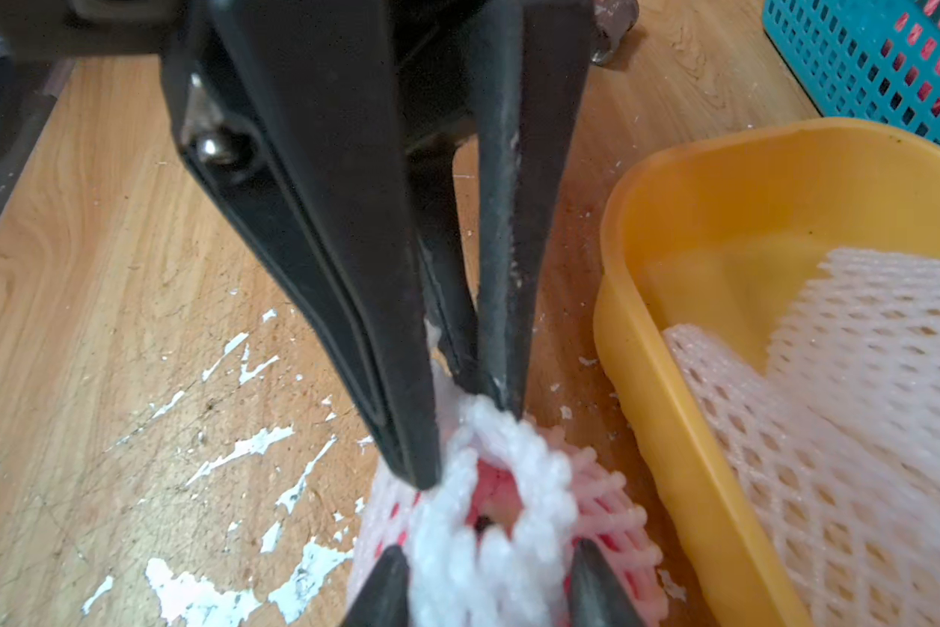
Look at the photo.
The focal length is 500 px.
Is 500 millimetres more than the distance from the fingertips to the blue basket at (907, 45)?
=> Yes.
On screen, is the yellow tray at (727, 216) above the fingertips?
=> Yes.
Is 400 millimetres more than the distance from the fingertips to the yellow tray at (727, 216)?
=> Yes.
